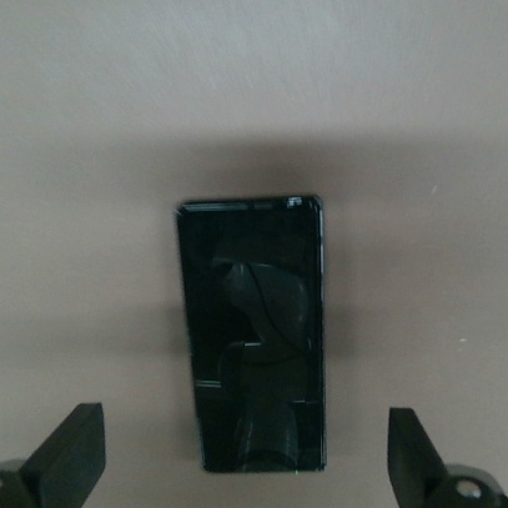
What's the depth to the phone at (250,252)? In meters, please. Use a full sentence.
Seen from the camera, the phone at (250,252) lies at a depth of 0.238 meters.

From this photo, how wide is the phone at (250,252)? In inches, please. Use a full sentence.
The width across the phone at (250,252) works out to 2.7 inches.

